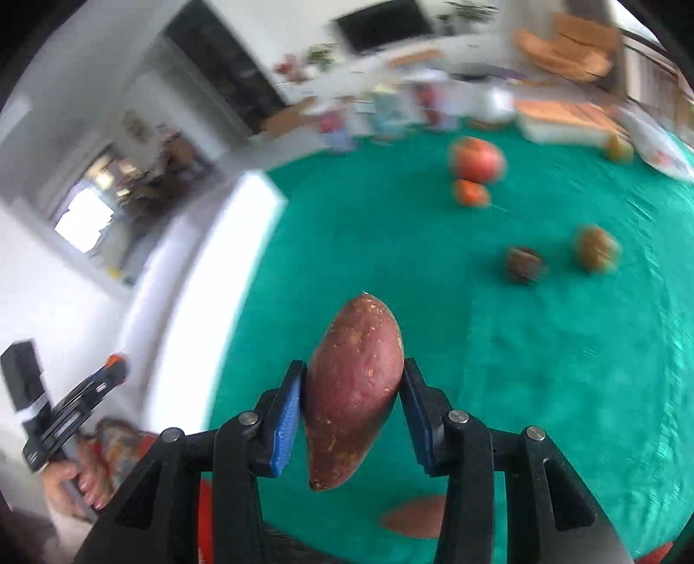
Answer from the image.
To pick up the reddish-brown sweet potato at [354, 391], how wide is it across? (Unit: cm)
roughly 4 centimetres

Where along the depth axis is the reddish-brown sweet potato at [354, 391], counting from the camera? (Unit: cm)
roughly 9 centimetres

